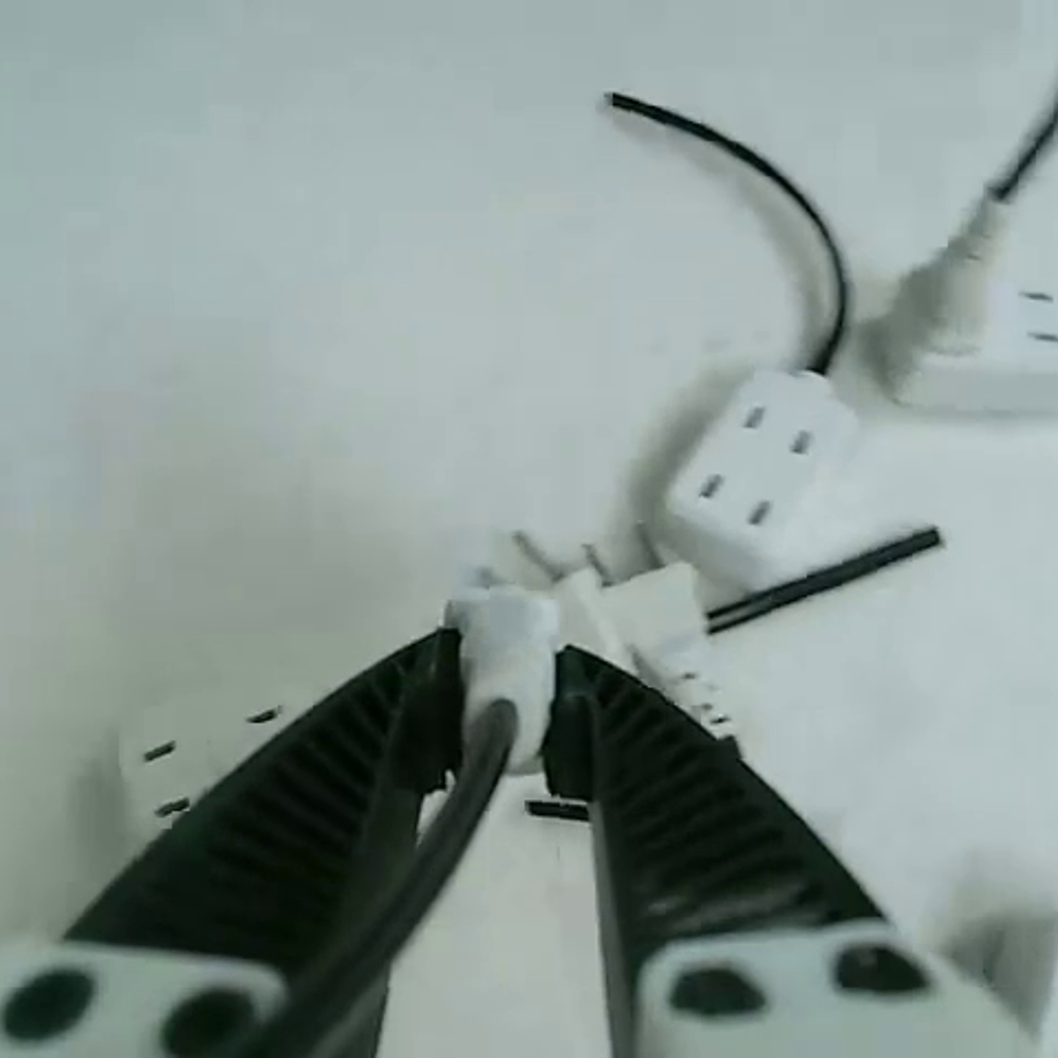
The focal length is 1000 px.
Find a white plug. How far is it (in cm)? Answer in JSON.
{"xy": [781, 430], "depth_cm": 22.4}
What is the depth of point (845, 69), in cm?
30.6
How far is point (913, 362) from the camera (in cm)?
24.4
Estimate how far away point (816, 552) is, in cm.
23.7
